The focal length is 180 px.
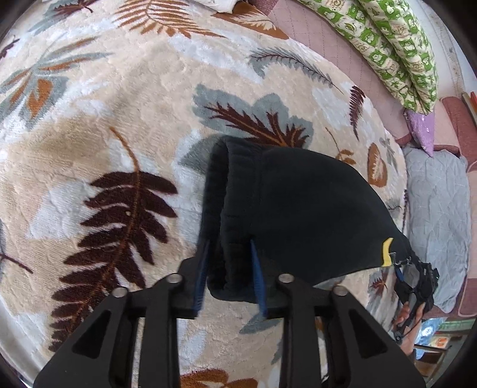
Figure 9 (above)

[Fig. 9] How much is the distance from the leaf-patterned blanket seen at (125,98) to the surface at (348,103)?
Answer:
40.6 centimeters
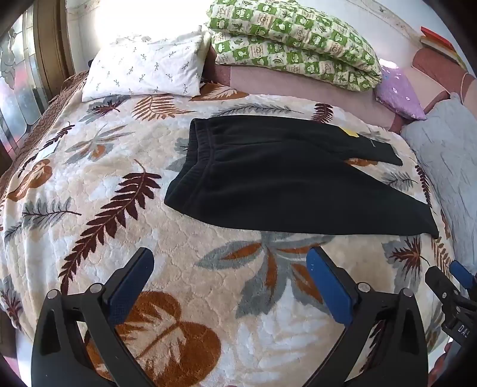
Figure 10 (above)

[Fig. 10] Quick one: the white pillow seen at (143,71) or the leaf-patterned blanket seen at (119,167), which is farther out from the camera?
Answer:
the white pillow
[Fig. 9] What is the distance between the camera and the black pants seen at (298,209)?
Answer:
14.1 centimeters
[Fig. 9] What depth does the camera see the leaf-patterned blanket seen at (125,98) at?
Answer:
11.5 centimeters
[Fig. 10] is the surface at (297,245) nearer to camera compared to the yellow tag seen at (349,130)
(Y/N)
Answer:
Y
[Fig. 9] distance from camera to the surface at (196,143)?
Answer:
14.1 centimeters
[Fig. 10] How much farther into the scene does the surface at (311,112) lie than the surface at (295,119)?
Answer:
7.0 centimeters
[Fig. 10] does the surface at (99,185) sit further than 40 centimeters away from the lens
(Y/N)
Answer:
N
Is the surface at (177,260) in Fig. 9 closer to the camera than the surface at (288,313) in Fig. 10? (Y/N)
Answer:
Y
